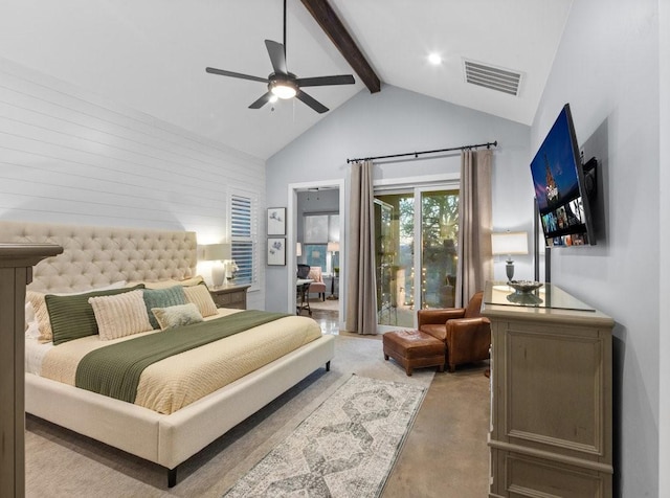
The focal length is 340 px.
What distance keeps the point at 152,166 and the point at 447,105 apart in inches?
154

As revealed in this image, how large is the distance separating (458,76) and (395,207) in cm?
197

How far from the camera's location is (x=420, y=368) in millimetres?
3725

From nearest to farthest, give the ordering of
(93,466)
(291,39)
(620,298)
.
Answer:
(620,298) → (93,466) → (291,39)

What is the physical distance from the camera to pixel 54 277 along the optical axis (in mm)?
3121

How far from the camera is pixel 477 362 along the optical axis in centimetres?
390

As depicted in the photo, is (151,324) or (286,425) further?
(151,324)

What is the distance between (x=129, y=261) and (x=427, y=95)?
14.4 ft

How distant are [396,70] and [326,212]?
15.9 ft

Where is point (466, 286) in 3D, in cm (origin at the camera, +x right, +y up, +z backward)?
(170, -48, -446)

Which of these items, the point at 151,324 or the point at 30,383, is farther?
the point at 151,324

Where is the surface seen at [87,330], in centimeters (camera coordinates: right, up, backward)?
(-199, -65, -276)

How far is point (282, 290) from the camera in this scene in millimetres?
5902

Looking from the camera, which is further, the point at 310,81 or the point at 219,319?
the point at 219,319

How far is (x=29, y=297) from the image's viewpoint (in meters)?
2.78

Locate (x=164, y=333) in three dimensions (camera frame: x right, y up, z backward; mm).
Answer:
(-1425, -706, -2883)

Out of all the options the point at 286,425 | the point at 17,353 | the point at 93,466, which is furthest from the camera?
the point at 286,425

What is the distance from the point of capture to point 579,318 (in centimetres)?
150

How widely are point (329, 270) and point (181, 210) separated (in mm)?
5246

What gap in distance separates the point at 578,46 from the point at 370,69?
9.69 ft

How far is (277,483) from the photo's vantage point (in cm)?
191

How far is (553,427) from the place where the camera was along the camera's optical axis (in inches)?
61.3

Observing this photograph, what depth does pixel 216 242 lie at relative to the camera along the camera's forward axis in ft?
16.5
